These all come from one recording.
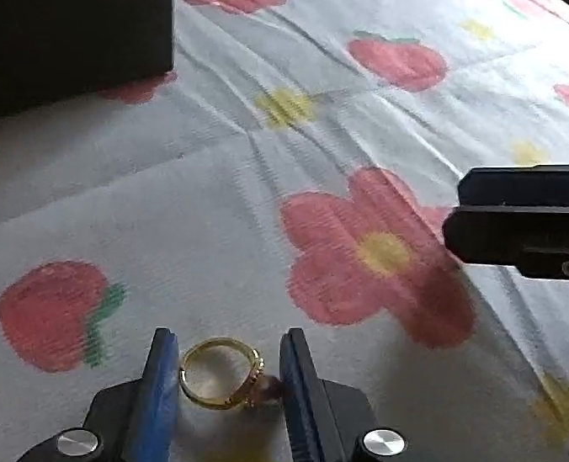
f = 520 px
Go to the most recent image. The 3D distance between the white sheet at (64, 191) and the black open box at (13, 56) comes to 0.056 m.
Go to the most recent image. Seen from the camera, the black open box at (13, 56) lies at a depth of 0.161 m.
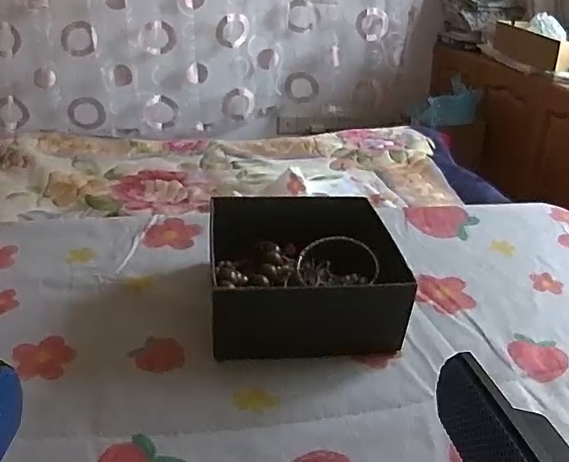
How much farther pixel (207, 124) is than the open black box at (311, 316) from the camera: 1.874 m.
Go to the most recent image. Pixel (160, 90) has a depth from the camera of 2.066 m.
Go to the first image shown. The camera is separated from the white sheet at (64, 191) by 0.159 m.
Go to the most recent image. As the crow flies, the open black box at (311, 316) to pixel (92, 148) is 1.218 m.
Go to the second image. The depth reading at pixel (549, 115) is 1.630 m.
